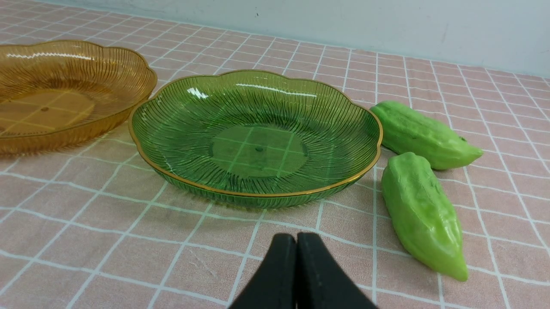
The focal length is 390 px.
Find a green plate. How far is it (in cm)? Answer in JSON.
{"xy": [275, 195], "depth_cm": 31.1}
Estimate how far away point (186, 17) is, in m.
0.772
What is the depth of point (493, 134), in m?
0.502
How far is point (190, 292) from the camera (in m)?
0.271
